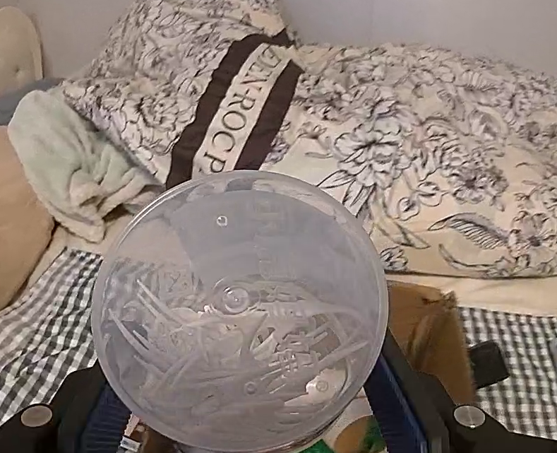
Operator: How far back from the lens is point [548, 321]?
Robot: That's 54.3 centimetres.
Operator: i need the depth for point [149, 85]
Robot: 74.8 centimetres or so.
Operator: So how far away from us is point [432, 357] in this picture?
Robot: I'd say 39.9 centimetres.
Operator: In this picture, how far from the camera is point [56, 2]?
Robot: Somewhere near 132.8 centimetres.
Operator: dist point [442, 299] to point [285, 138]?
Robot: Roughly 33.4 centimetres in a straight line.
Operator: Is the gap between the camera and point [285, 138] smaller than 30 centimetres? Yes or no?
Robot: no
